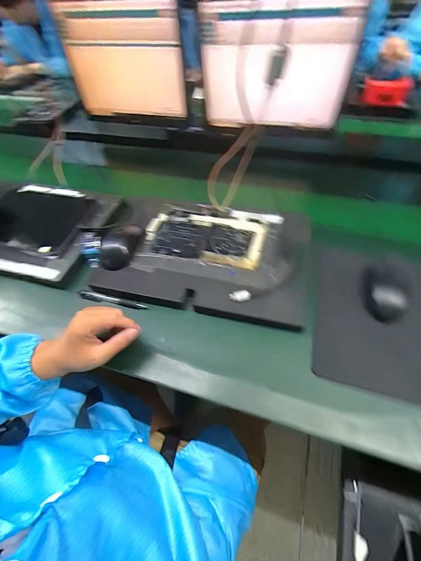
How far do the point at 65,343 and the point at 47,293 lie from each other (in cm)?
18.7

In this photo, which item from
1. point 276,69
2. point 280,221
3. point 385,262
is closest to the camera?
point 276,69

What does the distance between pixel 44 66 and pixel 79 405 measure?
1507mm

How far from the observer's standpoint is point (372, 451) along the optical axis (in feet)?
1.058

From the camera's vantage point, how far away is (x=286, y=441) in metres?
0.874

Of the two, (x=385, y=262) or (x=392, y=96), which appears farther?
(x=392, y=96)

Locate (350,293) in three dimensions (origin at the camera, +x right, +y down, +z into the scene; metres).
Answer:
(0.230, 0.021, 0.418)

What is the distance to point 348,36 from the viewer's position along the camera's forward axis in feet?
1.782

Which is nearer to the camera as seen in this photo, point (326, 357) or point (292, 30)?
point (326, 357)

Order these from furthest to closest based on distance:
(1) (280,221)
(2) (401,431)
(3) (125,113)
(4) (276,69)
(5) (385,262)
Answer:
(3) (125,113) → (1) (280,221) → (5) (385,262) → (4) (276,69) → (2) (401,431)

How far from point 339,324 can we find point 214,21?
2.073 ft

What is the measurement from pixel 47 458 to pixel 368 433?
1.352 ft

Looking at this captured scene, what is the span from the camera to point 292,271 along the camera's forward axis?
44.0cm

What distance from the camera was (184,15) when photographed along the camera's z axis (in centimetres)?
67.8

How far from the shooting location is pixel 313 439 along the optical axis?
0.846 meters

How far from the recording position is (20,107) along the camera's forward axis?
1.125m

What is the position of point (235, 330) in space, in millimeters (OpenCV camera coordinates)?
(42, 82, 419)

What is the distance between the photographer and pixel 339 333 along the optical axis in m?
0.407

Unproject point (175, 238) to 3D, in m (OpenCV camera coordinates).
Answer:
(-0.070, -0.085, 0.510)

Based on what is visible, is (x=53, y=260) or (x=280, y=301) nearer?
(x=280, y=301)

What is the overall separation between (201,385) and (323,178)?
25.19 inches

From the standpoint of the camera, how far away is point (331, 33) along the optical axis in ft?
1.776

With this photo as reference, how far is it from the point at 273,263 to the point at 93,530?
1.355ft
